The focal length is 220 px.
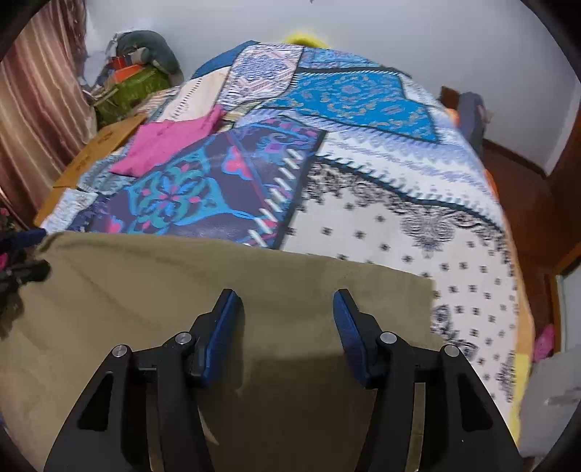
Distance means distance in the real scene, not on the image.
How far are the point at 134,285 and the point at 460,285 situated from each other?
227mm

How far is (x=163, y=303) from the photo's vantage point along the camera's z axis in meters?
0.11

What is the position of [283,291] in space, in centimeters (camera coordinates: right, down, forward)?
(0.0, 2.8, 12.2)

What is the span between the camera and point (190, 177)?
0.579 ft

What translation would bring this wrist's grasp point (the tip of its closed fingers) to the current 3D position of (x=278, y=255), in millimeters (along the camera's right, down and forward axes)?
(-4, -28, 3)

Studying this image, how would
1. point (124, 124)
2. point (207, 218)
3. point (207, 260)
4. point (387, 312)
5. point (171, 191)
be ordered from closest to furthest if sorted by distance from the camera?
point (387, 312) < point (207, 260) < point (207, 218) < point (171, 191) < point (124, 124)

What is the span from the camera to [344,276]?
125mm

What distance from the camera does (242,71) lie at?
0.41 metres

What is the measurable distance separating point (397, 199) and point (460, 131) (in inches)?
8.83

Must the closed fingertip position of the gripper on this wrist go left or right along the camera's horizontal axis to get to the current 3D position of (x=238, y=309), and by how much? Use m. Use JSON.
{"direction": "left", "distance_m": 0.024}

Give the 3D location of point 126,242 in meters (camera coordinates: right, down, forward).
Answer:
(-0.113, 0.001, 0.133)

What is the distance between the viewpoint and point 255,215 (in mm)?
157

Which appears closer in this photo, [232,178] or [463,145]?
[232,178]

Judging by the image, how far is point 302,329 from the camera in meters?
0.11

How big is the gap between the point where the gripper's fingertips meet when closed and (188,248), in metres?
0.07

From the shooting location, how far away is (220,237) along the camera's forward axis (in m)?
0.14

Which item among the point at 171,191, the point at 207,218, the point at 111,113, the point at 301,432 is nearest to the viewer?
the point at 301,432

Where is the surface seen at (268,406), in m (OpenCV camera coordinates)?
(-0.007, 0.075, 0.081)

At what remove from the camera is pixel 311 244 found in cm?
15.2

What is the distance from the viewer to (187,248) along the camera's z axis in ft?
0.43

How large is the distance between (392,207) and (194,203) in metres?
0.15

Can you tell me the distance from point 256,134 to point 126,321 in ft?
0.61

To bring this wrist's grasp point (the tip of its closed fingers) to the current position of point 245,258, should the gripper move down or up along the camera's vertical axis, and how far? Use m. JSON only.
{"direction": "up", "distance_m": 0.026}

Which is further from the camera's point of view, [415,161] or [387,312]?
[415,161]

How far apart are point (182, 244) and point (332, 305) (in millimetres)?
98

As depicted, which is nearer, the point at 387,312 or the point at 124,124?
the point at 387,312
